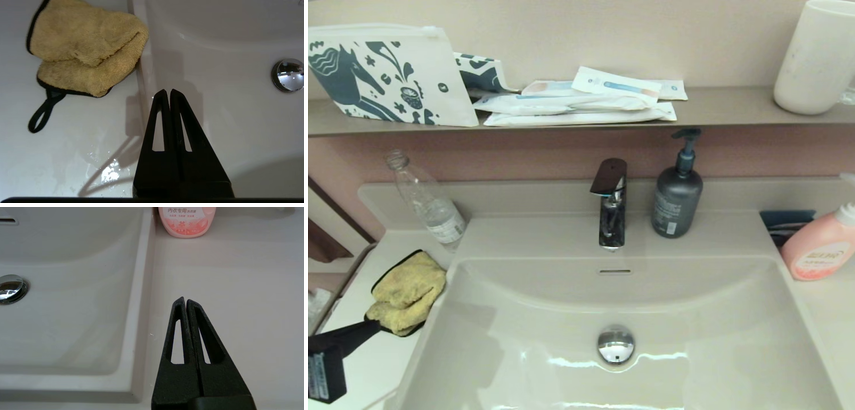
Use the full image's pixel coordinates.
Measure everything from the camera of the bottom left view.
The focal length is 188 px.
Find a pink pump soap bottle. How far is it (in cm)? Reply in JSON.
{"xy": [187, 221], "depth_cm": 35.4}
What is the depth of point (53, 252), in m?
0.413
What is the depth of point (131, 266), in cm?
30.4
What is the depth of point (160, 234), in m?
0.392
